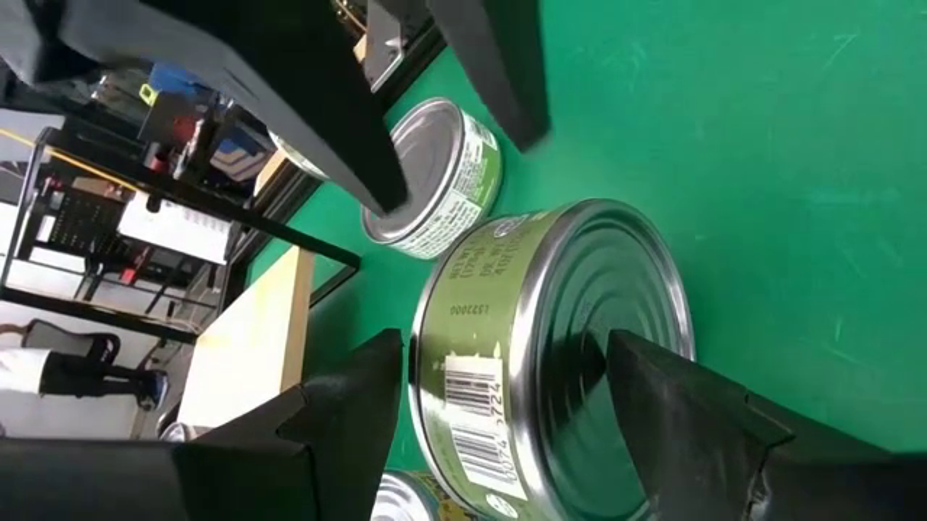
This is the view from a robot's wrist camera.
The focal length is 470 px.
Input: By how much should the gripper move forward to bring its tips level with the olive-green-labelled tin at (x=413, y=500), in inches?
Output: 1.2 in
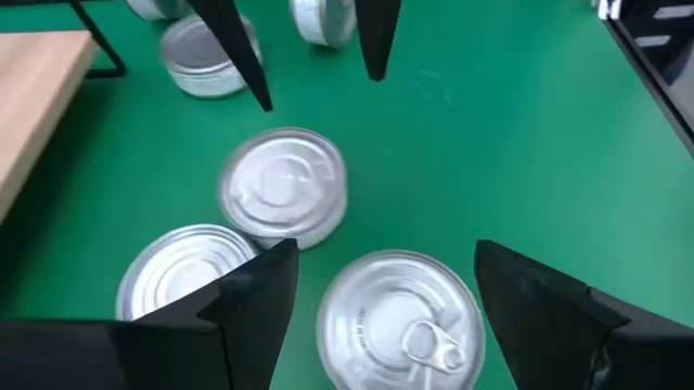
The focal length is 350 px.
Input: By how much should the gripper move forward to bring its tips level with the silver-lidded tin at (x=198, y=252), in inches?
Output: 3.4 in
